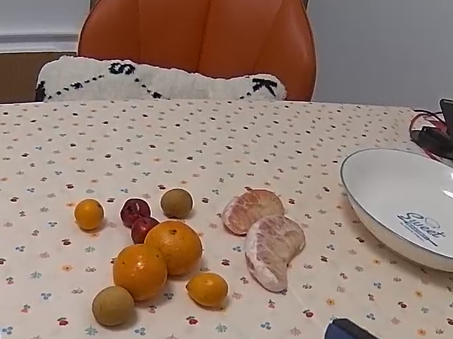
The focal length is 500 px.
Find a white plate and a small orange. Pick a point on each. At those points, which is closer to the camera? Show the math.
White plate: pixel (426, 210), depth ≈ 48.7 cm
Small orange: pixel (138, 270), depth ≈ 33.4 cm
Depths: 33.4 < 48.7
Answer: small orange
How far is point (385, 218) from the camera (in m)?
0.46
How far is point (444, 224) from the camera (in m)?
0.47
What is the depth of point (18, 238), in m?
0.39
